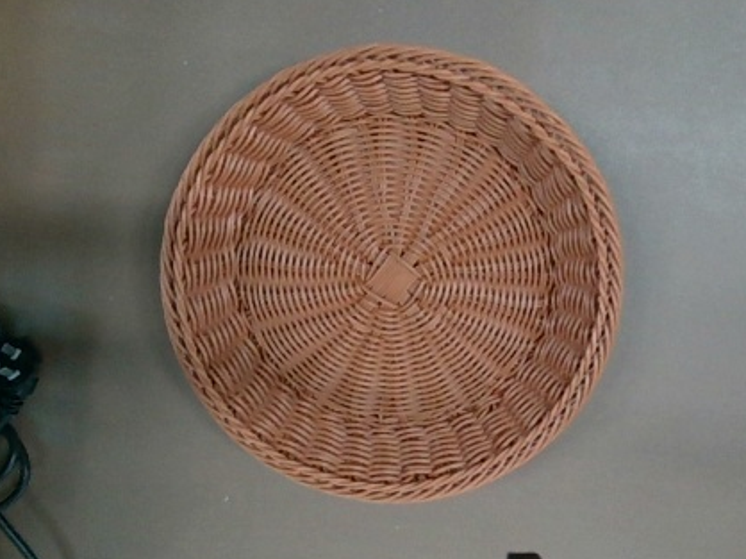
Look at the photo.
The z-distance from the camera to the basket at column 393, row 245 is 46.9 cm.
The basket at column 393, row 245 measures 29.0 cm across.
